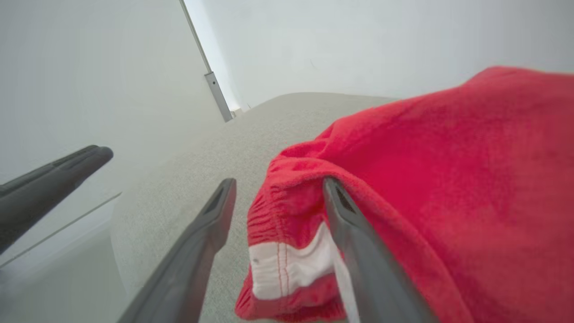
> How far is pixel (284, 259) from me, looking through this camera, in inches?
4.3 in
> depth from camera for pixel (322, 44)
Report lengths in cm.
61.0 cm
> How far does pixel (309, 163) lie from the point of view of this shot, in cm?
12.5 cm
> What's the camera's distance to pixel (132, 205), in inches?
15.0 in
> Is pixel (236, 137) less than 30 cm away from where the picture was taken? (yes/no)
No
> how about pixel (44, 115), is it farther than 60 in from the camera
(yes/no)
No
